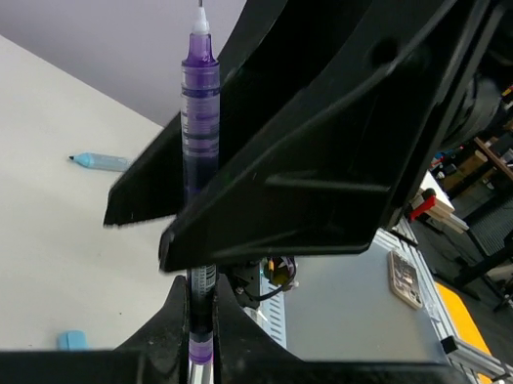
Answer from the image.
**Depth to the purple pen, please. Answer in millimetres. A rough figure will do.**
The distance between the lens and the purple pen is 88 mm.

